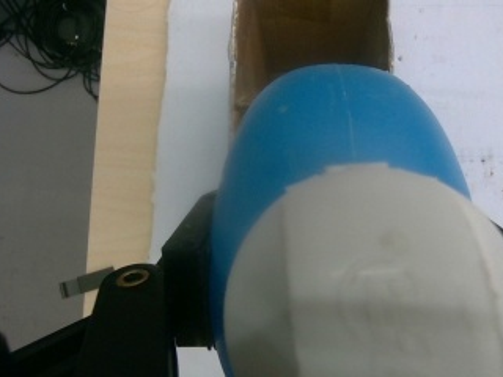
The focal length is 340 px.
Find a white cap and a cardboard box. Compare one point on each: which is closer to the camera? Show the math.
White cap: pixel (376, 289), depth: about 5.9 cm
Cardboard box: pixel (293, 35), depth: about 31.2 cm
Compare the depths: 5.9 < 31.2
Closer to the camera: white cap
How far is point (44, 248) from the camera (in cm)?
105.7
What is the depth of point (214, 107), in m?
0.40
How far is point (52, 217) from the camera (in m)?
1.06
